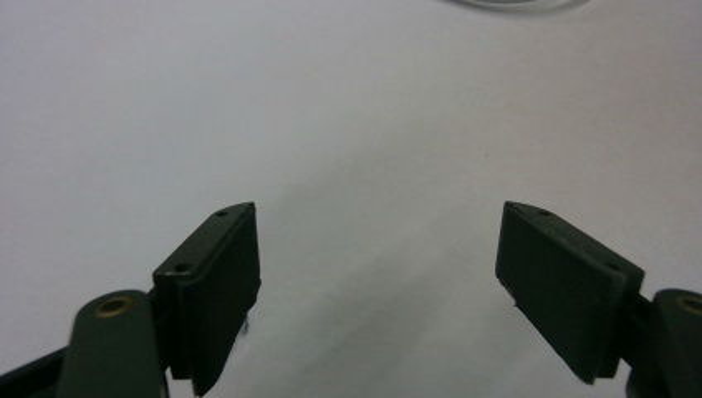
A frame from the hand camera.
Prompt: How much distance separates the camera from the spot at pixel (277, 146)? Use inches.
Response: 7 in.

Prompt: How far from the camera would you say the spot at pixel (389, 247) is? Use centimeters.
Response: 14 cm.

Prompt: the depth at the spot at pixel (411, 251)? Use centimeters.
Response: 14 cm.

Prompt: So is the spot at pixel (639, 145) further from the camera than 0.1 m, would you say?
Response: Yes.

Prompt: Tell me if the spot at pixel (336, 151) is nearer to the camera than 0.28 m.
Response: Yes.

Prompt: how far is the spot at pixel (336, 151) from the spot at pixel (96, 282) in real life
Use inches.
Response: 5 in.

